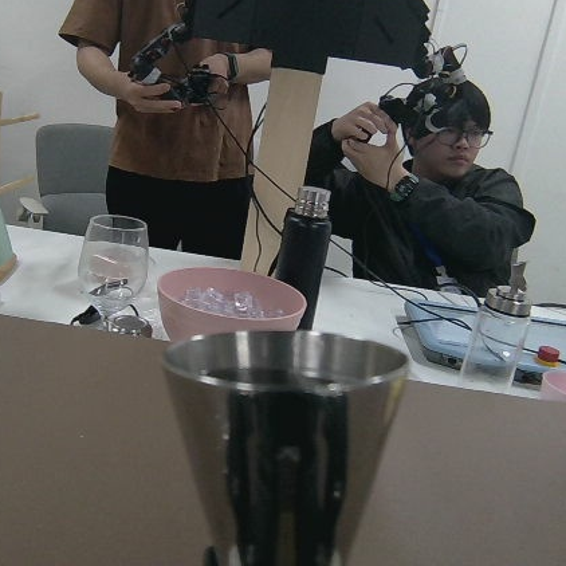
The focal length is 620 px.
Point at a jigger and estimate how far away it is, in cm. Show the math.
Position in the image: (285, 412)
Edges: (187, 448), (382, 448)
Apparent span = 382 - 187 = 195 px
Real span ~ 4.4 cm
Distance = focal length * real span / apparent span = 620 * 4.4 / 195 = 14.0 cm
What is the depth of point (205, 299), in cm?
83.2
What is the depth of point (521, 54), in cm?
244.2
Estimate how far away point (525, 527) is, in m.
0.415
